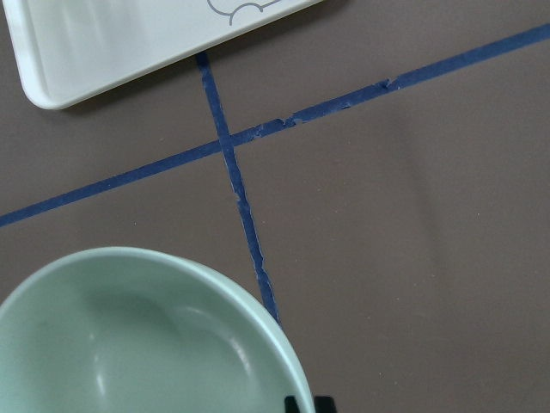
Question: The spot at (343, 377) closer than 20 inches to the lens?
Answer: Yes

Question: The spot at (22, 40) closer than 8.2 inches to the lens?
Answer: No

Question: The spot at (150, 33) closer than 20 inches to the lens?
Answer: Yes

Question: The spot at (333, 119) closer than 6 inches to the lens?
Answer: No

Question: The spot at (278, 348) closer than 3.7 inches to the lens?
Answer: No

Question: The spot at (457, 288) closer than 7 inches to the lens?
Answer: No

